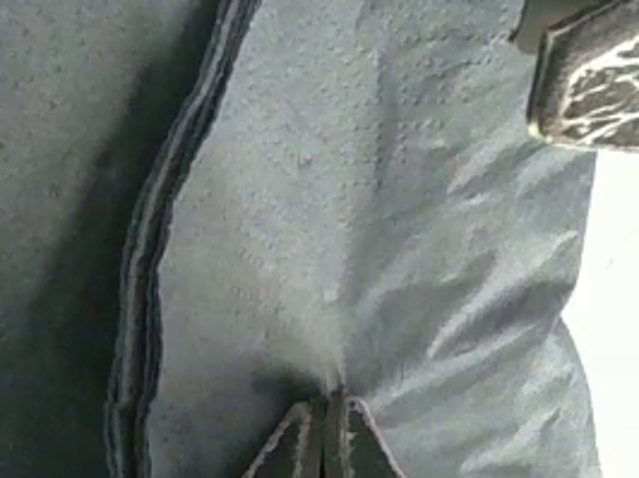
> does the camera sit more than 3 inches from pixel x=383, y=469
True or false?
True.
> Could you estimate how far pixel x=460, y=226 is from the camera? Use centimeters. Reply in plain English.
In camera coordinates, pixel x=460, y=226 has a depth of 16.0 centimeters.
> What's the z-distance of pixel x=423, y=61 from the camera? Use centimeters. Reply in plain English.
The camera sees pixel x=423, y=61 at a depth of 14.0 centimeters.
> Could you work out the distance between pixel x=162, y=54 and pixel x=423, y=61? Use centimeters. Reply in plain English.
From pixel x=162, y=54 to pixel x=423, y=61 it is 4.6 centimeters.
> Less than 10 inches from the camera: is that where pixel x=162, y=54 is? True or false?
True.
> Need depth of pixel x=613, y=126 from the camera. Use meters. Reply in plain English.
The camera sees pixel x=613, y=126 at a depth of 0.094 meters.
